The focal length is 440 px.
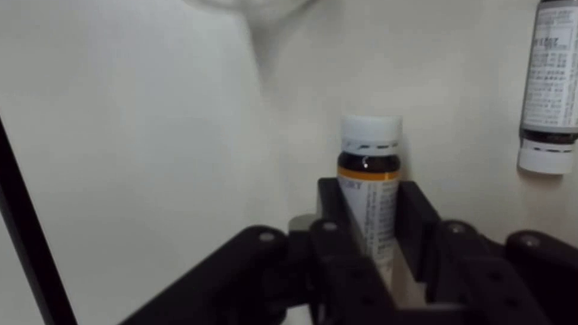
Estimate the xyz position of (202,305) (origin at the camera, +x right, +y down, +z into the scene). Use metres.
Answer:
(-0.018, 0.030, 0.093)

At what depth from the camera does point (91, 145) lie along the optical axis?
8.90 inches

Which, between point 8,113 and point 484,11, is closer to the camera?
point 484,11

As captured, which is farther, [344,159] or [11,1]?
[11,1]

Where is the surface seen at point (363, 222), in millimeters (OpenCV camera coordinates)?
(29, 23, 167)

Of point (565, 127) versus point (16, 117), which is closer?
point (565, 127)

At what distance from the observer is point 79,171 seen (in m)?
0.230

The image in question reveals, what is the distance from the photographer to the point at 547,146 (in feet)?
0.638

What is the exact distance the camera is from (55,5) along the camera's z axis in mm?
212

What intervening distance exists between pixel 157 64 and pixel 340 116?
0.306 feet

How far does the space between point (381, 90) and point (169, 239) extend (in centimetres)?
13.6

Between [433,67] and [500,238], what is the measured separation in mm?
95

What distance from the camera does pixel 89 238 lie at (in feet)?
0.781

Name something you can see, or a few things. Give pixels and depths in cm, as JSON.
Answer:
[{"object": "orange-banded bottle", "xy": [375, 197], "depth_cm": 16.6}]

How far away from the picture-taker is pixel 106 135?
22.5 cm

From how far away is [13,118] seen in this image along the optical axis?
225 millimetres

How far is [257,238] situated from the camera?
118mm

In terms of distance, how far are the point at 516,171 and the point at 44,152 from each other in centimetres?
24.1
